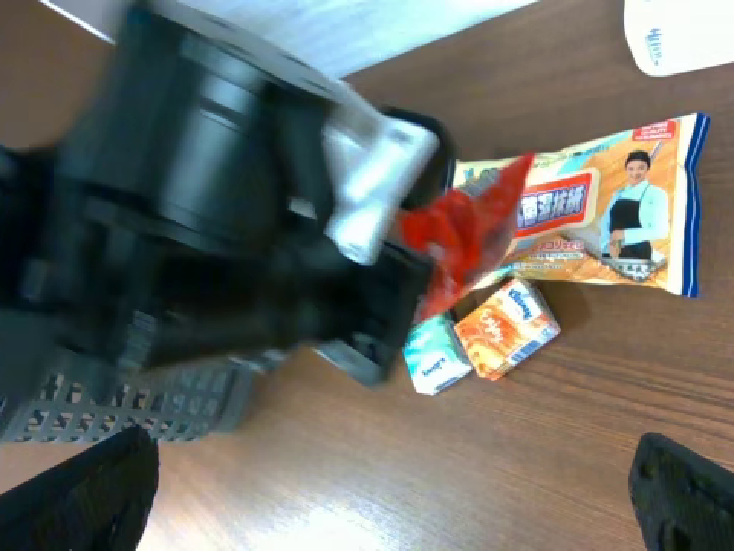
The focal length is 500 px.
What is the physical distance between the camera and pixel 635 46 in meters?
0.384

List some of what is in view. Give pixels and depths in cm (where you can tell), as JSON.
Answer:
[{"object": "teal-and-white box", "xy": [433, 365], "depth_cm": 43.9}, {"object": "orange snack bag", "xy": [597, 215], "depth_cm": 36.6}, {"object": "red packet", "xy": [465, 230]}, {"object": "small orange box", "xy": [508, 331], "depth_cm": 39.8}]

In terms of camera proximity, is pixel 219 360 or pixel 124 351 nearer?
pixel 124 351

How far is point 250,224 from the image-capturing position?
15.0 cm

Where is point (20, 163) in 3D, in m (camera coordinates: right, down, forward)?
(-0.114, -0.037, 0.168)

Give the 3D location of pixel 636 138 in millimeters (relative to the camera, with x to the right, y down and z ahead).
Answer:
(206, -105, 367)

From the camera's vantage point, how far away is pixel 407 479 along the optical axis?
1.477ft

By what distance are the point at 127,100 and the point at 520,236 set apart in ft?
1.128

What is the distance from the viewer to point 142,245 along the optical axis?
0.150 metres

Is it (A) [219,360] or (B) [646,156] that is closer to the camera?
(A) [219,360]

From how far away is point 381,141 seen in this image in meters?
0.231

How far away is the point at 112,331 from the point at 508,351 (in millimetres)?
308

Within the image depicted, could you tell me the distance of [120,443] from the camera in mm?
87

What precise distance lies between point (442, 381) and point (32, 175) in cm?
33.8

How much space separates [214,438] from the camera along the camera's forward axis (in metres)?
0.702

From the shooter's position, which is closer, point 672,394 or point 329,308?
point 329,308

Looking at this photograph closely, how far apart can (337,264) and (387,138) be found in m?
0.063

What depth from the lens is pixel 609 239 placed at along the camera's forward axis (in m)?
0.357
